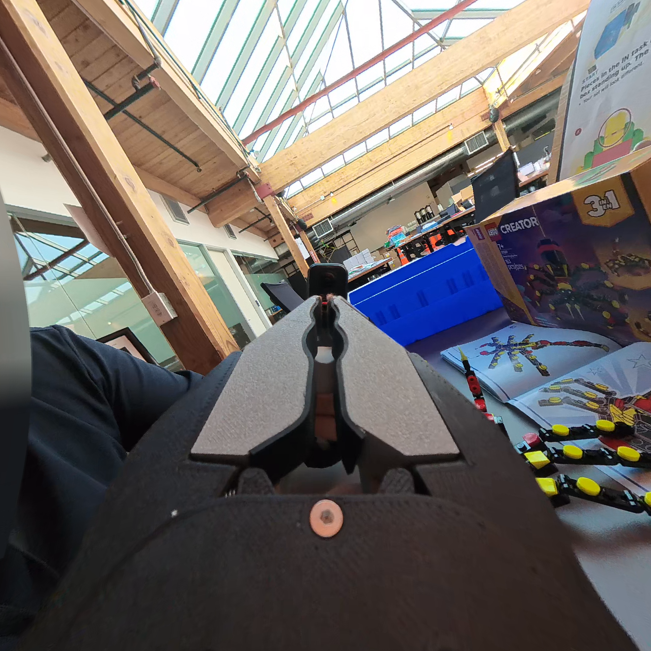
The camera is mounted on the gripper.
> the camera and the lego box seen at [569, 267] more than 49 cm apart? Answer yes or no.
no
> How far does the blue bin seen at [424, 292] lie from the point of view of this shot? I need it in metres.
0.432 m
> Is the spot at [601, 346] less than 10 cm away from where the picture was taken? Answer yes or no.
no
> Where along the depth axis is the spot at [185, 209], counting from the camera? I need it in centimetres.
469.2 cm
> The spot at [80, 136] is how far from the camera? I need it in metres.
0.988 m
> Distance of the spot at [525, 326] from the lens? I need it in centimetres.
33.5 cm
